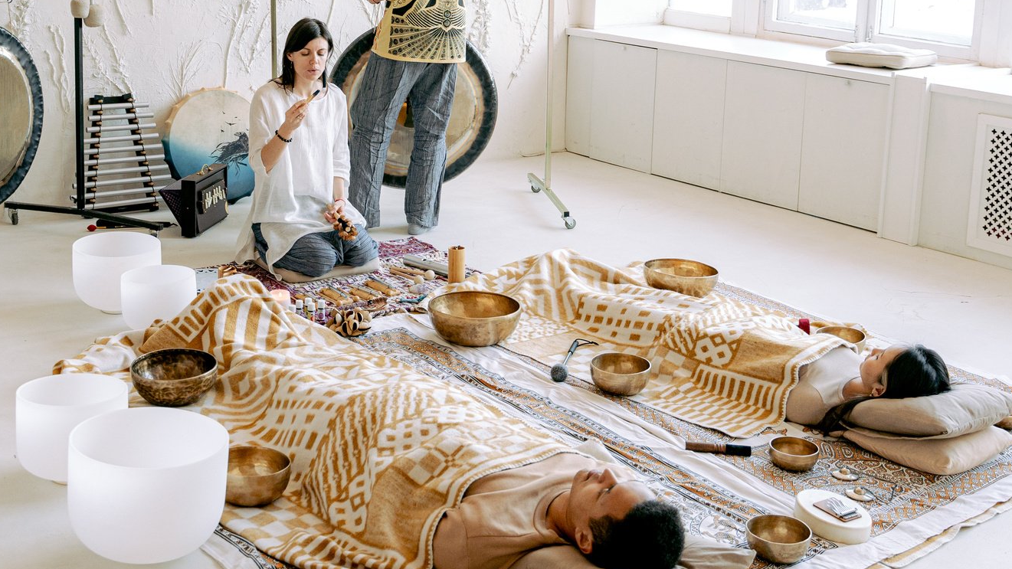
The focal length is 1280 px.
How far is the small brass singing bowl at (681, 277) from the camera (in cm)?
359.8
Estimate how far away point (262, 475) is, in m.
2.527
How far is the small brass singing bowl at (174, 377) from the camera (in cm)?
296.9
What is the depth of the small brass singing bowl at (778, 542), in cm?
240.0
